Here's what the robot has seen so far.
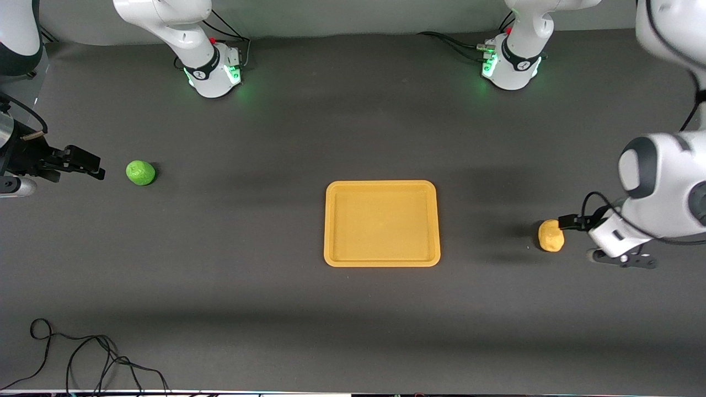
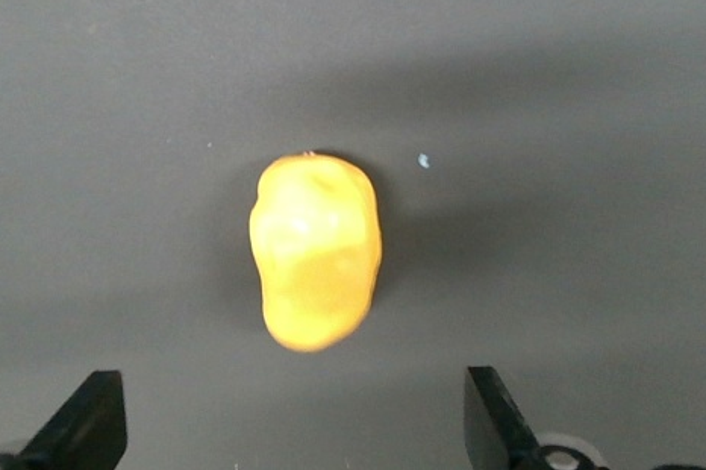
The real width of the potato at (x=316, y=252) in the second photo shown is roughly 0.06 m.
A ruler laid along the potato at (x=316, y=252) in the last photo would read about 0.09 m.
